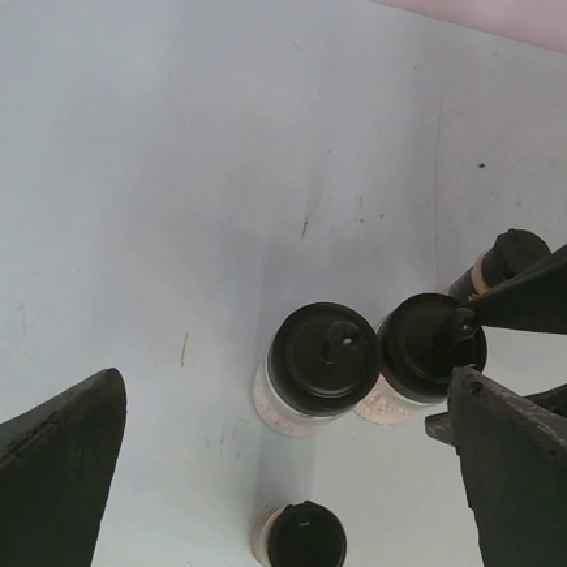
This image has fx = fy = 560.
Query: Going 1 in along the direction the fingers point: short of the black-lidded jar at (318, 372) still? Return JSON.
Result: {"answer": true}
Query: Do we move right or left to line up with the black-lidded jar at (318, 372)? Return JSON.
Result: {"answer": "right"}
